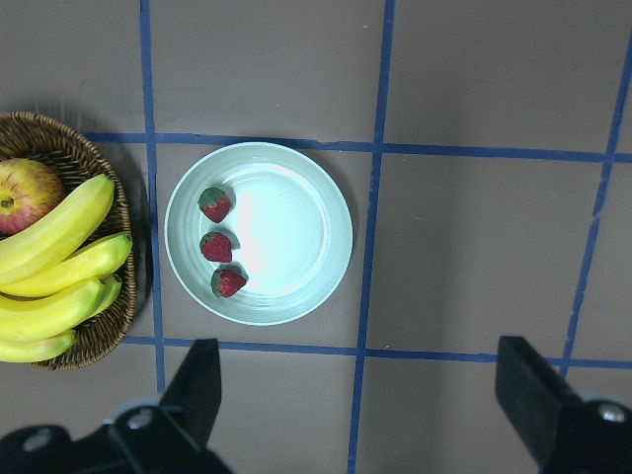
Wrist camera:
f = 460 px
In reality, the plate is 7.8 inches wide.
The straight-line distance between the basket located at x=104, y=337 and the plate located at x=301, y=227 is 9.9 inches.
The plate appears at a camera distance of 19.6 inches.
